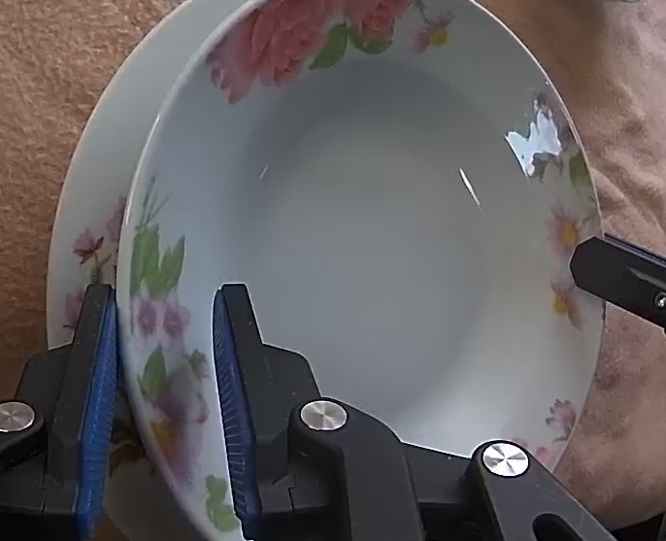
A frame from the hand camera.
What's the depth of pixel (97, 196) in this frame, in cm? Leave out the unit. 11.6
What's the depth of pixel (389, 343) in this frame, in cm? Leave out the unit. 18.9
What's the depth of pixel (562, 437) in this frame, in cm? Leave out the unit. 19.7
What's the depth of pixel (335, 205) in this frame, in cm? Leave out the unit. 17.8
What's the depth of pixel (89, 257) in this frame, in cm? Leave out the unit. 11.4
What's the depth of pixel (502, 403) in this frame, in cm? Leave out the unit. 20.5
